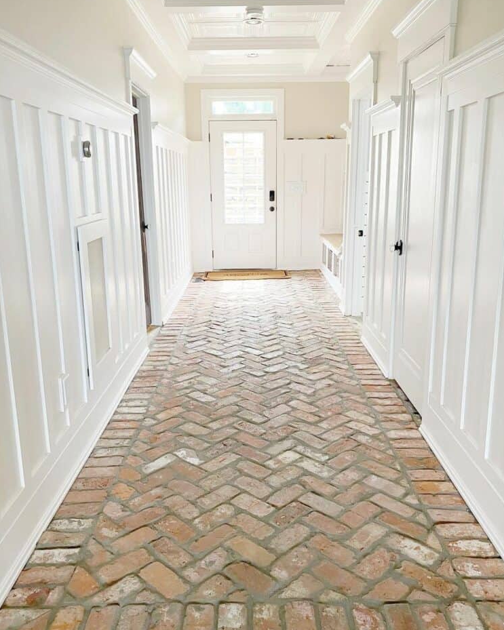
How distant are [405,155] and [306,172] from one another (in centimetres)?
448

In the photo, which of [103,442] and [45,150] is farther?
[103,442]

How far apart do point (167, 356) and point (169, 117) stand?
9.94 ft

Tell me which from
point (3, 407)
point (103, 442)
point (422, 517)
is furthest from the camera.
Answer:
point (103, 442)

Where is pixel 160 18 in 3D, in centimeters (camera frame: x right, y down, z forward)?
(-75, -244, 470)

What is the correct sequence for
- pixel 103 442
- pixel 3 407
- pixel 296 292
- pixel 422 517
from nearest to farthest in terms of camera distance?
pixel 3 407 < pixel 422 517 < pixel 103 442 < pixel 296 292

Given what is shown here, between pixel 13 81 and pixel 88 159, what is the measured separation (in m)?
1.03

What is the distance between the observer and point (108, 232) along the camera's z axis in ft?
11.4

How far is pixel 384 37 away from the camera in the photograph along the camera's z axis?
409cm

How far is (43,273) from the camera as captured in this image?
240cm

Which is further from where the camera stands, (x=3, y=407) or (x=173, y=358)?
(x=173, y=358)

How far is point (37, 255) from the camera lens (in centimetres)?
233

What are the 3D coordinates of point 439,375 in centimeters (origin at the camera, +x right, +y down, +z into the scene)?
(97, 31, 293)

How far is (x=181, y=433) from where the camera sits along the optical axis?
3.19 meters

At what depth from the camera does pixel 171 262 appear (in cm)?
622

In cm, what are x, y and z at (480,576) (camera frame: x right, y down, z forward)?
(82, 93, 203)

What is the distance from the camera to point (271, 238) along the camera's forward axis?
27.1ft

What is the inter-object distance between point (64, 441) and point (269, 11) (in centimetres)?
398

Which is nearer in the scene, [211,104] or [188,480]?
[188,480]

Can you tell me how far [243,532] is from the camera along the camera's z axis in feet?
7.57

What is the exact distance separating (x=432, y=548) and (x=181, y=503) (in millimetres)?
1060

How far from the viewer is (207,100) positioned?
25.7 feet

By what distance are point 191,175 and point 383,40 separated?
4.27 meters
